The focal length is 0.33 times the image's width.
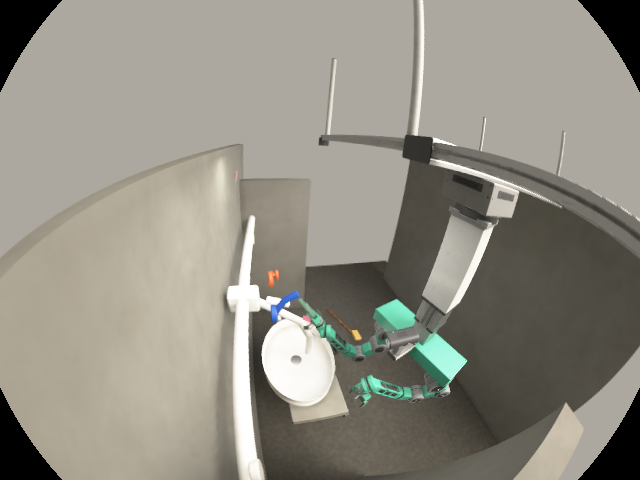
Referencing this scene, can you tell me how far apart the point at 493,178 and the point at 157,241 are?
1040 millimetres

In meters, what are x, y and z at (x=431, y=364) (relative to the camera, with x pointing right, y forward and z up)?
(0.540, 0.807, -0.603)

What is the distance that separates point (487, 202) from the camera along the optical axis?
0.509 meters

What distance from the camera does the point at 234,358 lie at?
2.695ft

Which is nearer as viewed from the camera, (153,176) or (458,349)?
(153,176)

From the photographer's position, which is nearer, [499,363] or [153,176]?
[153,176]

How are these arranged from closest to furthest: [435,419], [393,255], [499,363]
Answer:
[499,363] < [435,419] < [393,255]

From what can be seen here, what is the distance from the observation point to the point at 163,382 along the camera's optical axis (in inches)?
13.30

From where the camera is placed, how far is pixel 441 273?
76.6cm

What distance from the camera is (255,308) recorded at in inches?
48.63

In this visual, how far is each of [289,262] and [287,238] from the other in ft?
1.178

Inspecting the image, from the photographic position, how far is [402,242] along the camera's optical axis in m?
3.435

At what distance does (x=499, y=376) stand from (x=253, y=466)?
253.3cm

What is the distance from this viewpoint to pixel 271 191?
2300mm

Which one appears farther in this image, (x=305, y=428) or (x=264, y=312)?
(x=264, y=312)

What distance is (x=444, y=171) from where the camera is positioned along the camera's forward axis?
7.771 ft

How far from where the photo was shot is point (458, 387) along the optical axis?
6.175 feet

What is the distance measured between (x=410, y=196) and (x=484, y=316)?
211.3 centimetres

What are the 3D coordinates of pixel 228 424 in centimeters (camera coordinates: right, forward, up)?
(-45.9, 70.8, -92.5)

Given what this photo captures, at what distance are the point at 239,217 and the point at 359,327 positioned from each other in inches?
88.28

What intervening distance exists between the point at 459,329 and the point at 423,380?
799 millimetres

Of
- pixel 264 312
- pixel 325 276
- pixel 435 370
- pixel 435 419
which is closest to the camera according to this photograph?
pixel 435 370

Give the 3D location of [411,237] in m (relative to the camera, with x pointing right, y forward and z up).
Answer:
(1.466, 3.188, 0.040)
